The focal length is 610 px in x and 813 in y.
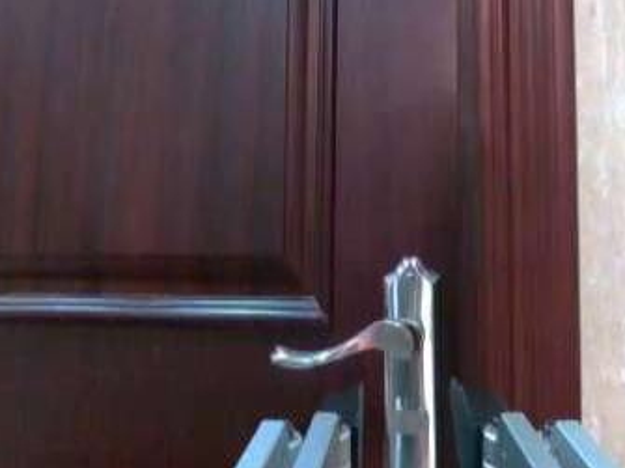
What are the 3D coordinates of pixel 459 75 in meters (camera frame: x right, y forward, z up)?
(0.101, 0.402, 0.081)

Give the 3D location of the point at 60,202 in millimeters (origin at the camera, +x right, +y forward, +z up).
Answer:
(-235, 600, 23)

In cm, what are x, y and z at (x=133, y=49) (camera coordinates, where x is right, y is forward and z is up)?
(-16.6, 58.7, 13.1)

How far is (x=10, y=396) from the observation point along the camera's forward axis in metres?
0.600

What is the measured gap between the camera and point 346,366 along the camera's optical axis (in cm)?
49.1

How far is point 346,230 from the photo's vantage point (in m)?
0.510

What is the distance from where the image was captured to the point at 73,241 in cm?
59.3

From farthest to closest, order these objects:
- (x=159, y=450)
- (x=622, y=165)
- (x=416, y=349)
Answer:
(x=159, y=450), (x=416, y=349), (x=622, y=165)

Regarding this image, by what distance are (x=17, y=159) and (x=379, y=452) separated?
40.8 centimetres

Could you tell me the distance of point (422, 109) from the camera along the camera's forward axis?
1.626ft

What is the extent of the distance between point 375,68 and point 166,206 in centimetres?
21.1

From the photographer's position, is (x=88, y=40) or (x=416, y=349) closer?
(x=416, y=349)

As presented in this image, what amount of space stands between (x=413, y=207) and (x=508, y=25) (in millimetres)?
152

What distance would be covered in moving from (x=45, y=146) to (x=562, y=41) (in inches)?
18.96

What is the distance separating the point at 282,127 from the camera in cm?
53.5

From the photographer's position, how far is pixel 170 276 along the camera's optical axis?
560mm

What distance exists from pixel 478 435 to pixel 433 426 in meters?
0.296

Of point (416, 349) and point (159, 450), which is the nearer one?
point (416, 349)

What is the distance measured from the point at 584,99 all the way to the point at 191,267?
0.348m

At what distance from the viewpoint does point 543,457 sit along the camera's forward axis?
0.141m

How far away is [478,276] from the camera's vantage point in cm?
37.0

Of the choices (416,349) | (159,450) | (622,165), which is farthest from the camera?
(159,450)
